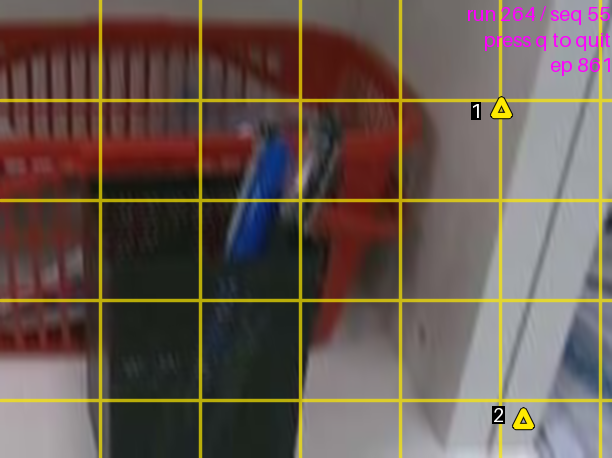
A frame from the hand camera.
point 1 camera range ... 0.35 metres
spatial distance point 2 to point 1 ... 0.13 metres
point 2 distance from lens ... 0.40 metres
